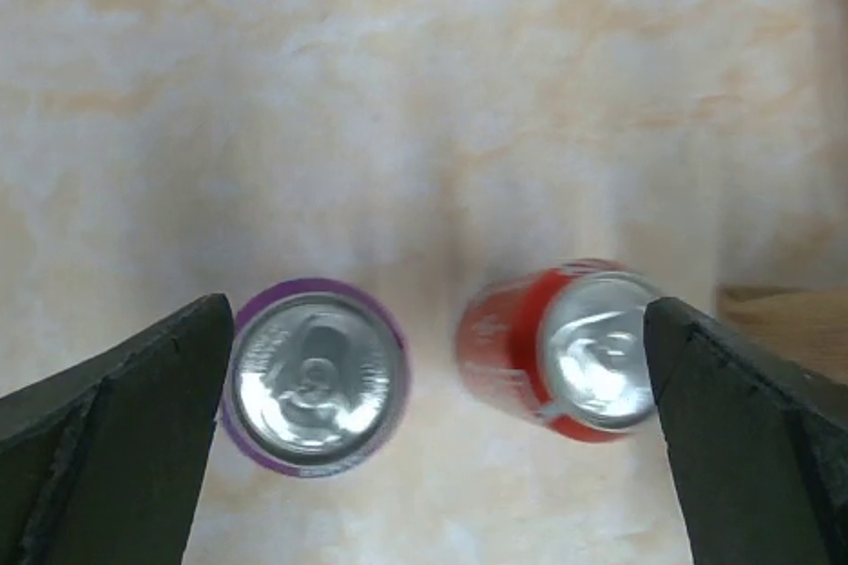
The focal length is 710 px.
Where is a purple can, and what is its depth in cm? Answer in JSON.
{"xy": [319, 368], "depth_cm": 22.3}
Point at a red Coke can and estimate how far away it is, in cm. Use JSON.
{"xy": [548, 343], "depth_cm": 23.7}
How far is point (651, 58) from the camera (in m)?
0.388
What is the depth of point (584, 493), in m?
0.345
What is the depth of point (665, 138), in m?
0.383
